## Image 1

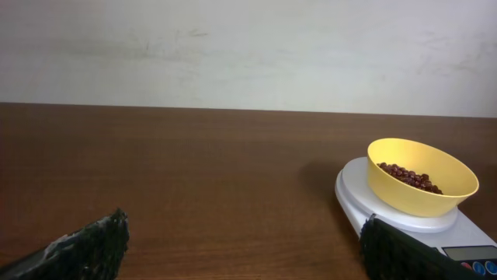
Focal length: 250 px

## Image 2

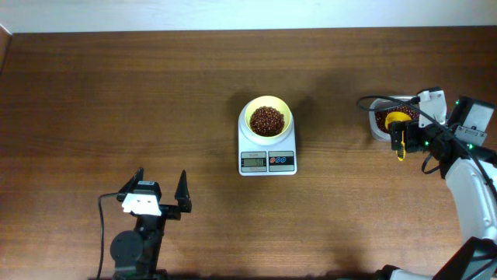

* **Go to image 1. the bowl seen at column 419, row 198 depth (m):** 0.267
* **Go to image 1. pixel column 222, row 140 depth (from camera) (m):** 0.492
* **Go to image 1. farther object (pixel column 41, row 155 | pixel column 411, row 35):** pixel column 411, row 35
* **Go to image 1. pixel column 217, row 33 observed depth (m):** 0.536
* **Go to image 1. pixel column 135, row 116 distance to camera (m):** 0.550
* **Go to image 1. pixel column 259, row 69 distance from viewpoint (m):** 0.583
